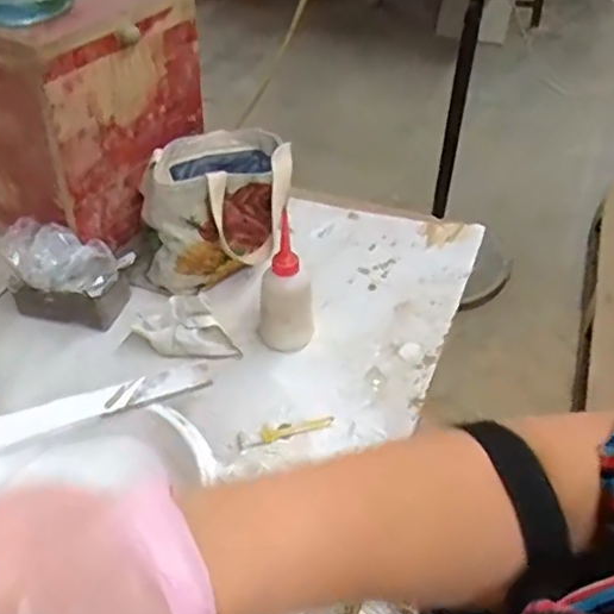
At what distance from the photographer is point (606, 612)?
222 mm

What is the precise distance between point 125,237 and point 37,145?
0.181 metres

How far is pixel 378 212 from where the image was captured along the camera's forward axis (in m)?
1.003

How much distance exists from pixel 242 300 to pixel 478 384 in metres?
1.162

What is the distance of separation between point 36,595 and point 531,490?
0.201 m

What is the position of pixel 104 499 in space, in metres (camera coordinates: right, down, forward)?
(-0.067, 0.064, 0.227)

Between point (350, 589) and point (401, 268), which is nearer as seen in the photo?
point (350, 589)

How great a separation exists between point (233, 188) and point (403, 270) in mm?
249

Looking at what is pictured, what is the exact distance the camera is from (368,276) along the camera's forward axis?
888mm

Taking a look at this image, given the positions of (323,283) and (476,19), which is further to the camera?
(476,19)

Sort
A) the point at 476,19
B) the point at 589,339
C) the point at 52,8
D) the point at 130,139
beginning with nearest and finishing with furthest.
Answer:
the point at 52,8 < the point at 130,139 < the point at 476,19 < the point at 589,339

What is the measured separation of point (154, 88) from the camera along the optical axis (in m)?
0.834

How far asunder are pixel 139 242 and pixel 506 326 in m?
1.206

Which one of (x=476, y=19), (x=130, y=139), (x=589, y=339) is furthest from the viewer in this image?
(x=589, y=339)

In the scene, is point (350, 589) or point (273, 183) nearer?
point (350, 589)

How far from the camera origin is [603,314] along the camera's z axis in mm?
1519

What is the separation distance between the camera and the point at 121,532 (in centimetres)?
22.1

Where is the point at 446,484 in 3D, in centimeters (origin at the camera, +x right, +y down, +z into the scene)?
(5.6, 7.1, 27.9)

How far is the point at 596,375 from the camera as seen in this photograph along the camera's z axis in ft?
5.366

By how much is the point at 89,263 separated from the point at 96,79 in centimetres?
21.5

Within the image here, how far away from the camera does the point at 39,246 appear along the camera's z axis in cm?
76.7

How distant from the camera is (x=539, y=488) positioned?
29.7 centimetres

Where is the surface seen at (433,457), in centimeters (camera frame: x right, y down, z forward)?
(5.2, 6.2, 28.7)
